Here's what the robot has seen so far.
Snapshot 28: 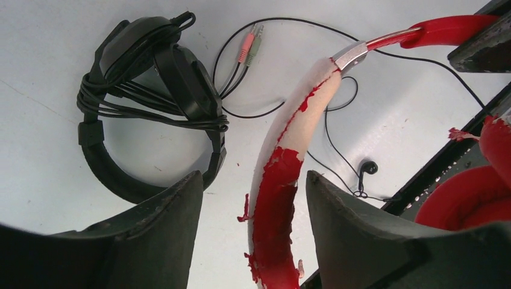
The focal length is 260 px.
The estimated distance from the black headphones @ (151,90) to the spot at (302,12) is 19 cm.
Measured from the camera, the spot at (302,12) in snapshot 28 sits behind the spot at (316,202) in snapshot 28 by 16 cm.
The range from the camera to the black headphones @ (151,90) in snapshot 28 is 29 cm.
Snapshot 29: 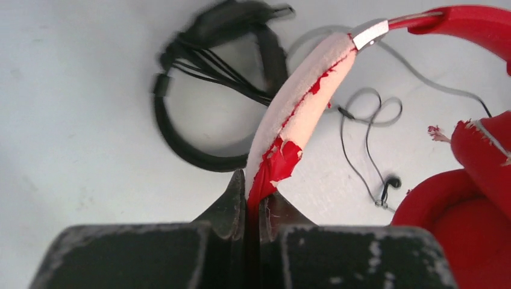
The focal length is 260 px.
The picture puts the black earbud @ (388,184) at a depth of 35 cm.
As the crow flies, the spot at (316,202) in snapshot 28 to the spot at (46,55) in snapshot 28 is 35 cm.
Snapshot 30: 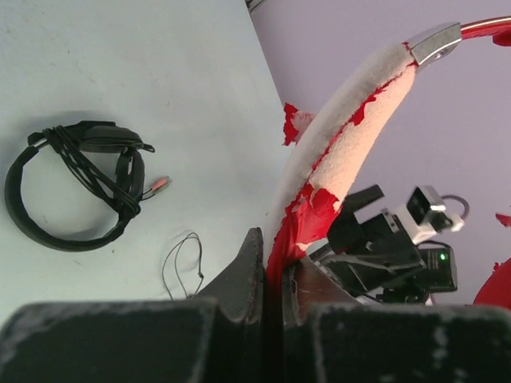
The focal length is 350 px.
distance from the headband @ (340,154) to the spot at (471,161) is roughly 79 cm
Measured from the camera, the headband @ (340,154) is 9 cm away.
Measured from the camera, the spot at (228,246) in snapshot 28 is 33 cm away.
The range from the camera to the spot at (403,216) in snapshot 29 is 17 cm.
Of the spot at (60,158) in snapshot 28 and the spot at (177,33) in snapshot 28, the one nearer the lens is the spot at (177,33) in snapshot 28.
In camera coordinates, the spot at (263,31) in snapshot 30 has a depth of 101 cm.
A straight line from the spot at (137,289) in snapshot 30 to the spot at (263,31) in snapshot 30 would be 79 cm long.
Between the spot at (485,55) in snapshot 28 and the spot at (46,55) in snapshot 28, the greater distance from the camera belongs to the spot at (46,55) in snapshot 28.
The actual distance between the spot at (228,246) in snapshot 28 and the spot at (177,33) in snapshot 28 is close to 25 cm.
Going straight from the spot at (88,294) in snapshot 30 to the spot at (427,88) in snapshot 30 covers 77 cm.
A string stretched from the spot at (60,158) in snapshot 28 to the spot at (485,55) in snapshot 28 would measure 40 cm.
